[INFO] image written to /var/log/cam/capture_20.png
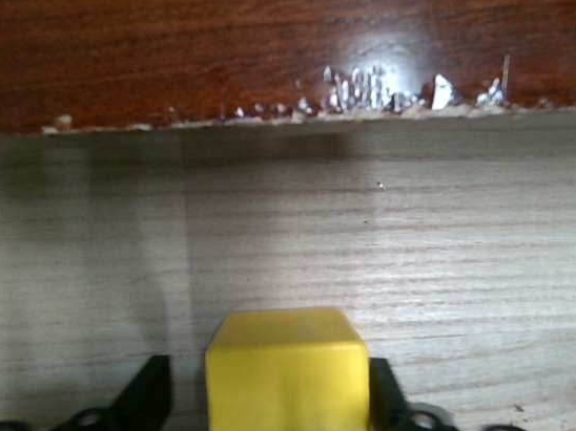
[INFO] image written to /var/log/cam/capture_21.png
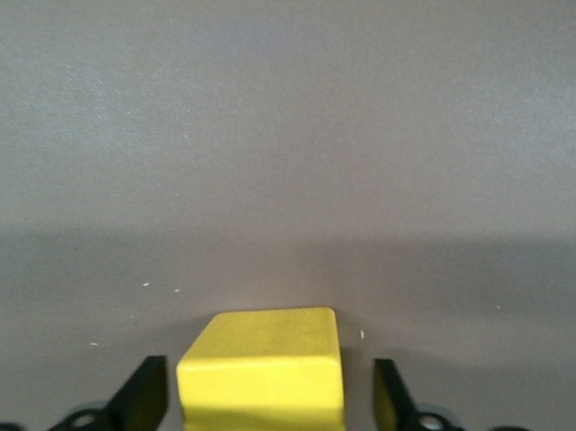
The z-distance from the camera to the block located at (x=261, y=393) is 0.116 m.
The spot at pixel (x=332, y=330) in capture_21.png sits 0.137 m from the camera.
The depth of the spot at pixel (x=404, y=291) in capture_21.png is 0.162 m.
